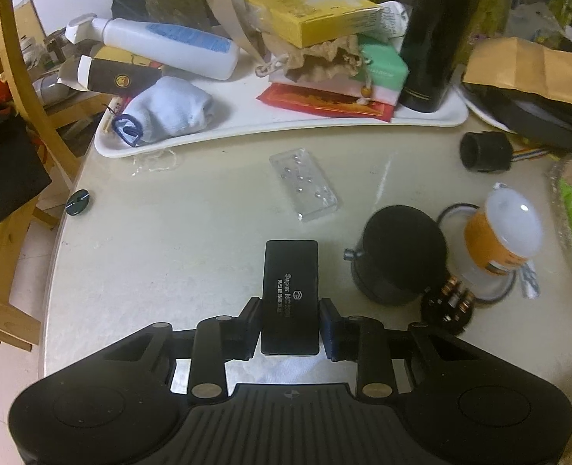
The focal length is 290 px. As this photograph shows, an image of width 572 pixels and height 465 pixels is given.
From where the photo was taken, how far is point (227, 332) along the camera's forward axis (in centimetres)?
10.9

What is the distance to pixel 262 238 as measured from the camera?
0.213 metres

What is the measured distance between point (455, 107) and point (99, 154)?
1.354ft

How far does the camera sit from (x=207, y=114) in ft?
0.811

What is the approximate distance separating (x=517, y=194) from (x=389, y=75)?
161 mm

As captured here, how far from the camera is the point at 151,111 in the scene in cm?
23.1

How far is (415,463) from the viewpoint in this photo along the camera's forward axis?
0.111ft

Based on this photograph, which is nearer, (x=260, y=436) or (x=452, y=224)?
(x=260, y=436)

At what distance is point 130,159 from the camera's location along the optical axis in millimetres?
258

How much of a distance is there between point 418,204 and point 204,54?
0.269 m

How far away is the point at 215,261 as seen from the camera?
205 millimetres

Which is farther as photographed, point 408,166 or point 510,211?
point 408,166

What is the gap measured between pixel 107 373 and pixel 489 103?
41.5 cm

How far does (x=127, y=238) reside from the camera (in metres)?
0.215

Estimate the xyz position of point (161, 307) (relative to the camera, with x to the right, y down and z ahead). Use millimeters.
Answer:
(-89, 53, 187)

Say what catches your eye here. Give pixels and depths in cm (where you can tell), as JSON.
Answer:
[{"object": "white bottle", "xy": [165, 46], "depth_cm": 24.8}, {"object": "white tray", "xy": [277, 122], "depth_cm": 26.4}, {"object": "black rectangular box", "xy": [290, 296], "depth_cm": 15.5}, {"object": "table", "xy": [177, 229], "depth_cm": 21.8}, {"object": "clear plastic case", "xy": [305, 183]}]

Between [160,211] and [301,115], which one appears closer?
[160,211]

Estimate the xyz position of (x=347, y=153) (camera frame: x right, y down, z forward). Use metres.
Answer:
(0.056, -0.073, 0.254)
